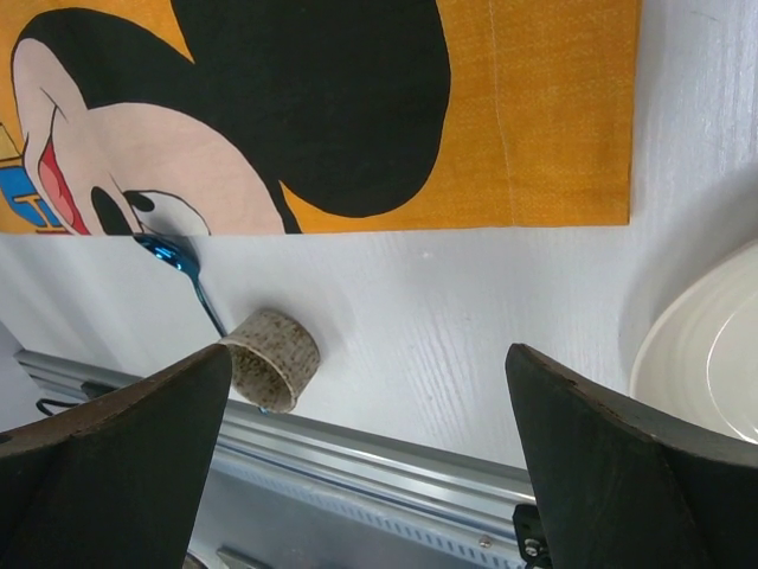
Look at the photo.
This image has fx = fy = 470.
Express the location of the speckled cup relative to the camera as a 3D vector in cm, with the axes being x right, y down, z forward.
(-6.9, 4.3, 31.1)
